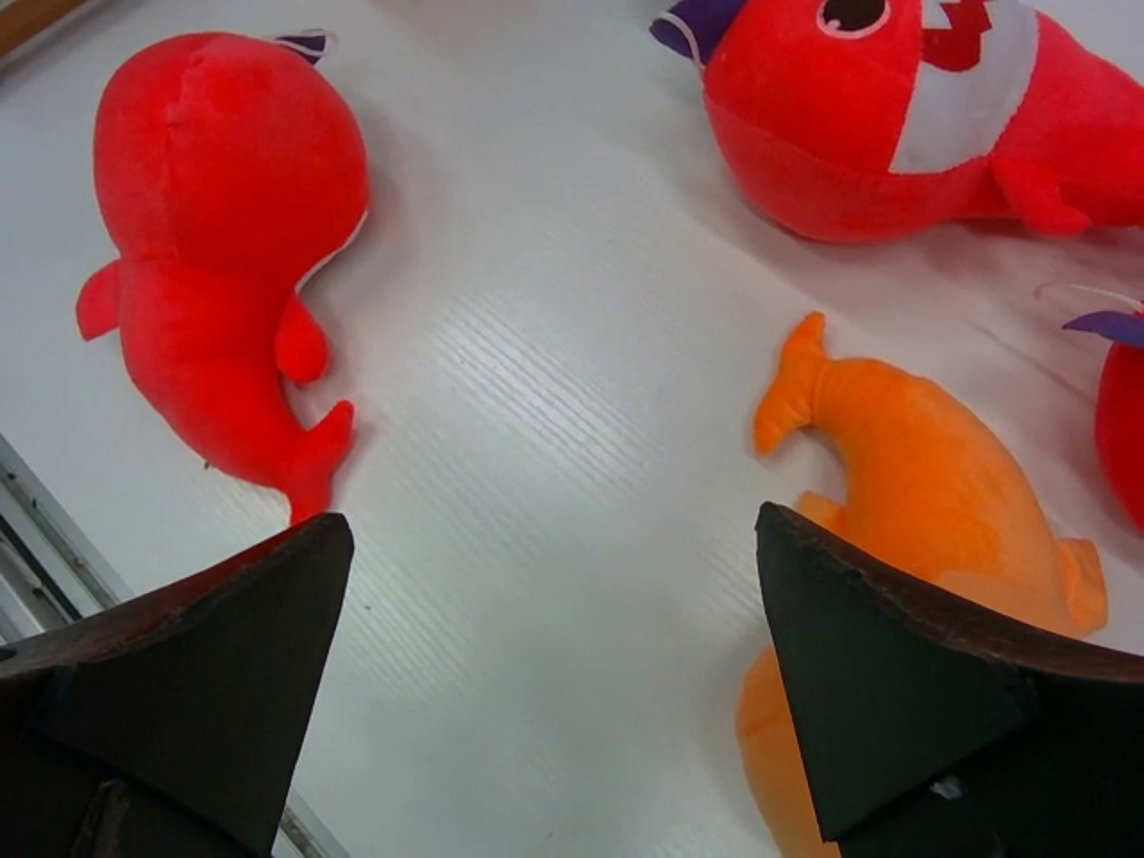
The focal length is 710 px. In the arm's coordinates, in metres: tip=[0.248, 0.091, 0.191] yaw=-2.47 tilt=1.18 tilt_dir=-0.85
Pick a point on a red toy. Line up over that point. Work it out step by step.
Red toy: pixel (233, 186)
Going straight down, the gripper lands at: (611, 591)
Gap right in the picture ≈ -0.144 m
Gap up in the picture ≈ 0.156 m
Picture right, in the arm's axes = (cos(yaw), sin(yaw)) = (cos(-2.47), sin(-2.47)) = (-0.783, -0.622)
Picture up, in the arm's axes = (-sin(yaw), cos(yaw)) = (0.622, -0.783)
Move = gap right · picture right + gap up · picture up = -0.144 · (-0.783, -0.622) + 0.156 · (0.622, -0.783) = (0.210, -0.033) m
Goal = tip + move = (0.248, 0.091) + (0.210, -0.033) = (0.458, 0.058) m
Length of the move = √(0.210² + (-0.033)²) = 0.213 m
Lined up before moving (within 0.02 m)? 0.213 ≥ 0.02, so no
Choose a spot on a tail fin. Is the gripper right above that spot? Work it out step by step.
Tail fin: pixel (783, 412)
Going straight down, the gripper lands at: (611, 591)
Gap right in the picture ≈ 0.076 m
Gap up in the picture ≈ 0.072 m
Picture right, in the arm's axes = (cos(yaw), sin(yaw)) = (cos(-2.47), sin(-2.47)) = (-0.783, -0.622)
Picture up, in the arm's axes = (-sin(yaw), cos(yaw)) = (0.622, -0.783)
Move = gap right · picture right + gap up · picture up = 0.076 · (-0.783, -0.622) + 0.072 · (0.622, -0.783) = (-0.015, -0.104) m
Goal = tip + move = (0.248, 0.091) + (-0.015, -0.104) = (0.233, -0.013) m
Length of the move = √((-0.015)² + (-0.104)²) = 0.105 m
Lined up (within 0.02 m)? 0.105 ≥ 0.02, so no
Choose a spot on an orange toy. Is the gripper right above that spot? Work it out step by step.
Orange toy: pixel (942, 504)
Going straight down, the gripper lands at: (611, 591)
Gap right in the picture ≈ 0.119 m
Gap up in the picture ≈ 0.021 m
Picture right, in the arm's axes = (cos(yaw), sin(yaw)) = (cos(-2.47), sin(-2.47)) = (-0.783, -0.622)
Picture up, in the arm's axes = (-sin(yaw), cos(yaw)) = (0.622, -0.783)
Move = gap right · picture right + gap up · picture up = 0.119 · (-0.783, -0.622) + 0.021 · (0.622, -0.783) = (-0.080, -0.090) m
Goal = tip + move = (0.248, 0.091) + (-0.080, -0.090) = (0.168, 0.001) m
Length of the move = √((-0.080)² + (-0.090)²) = 0.120 m
Lined up (within 0.02 m)? 0.120 ≥ 0.02, so no
